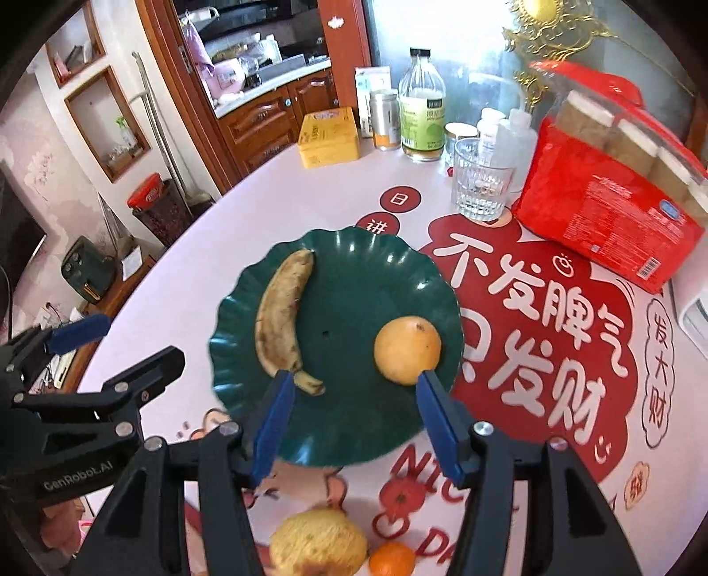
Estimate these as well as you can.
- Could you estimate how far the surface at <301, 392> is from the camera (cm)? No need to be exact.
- around 23 cm
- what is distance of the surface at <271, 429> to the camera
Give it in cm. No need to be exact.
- around 8 cm
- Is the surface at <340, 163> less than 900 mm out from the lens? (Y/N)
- Y
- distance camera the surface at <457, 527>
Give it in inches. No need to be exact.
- around 6 in
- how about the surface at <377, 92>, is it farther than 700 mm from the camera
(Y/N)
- N
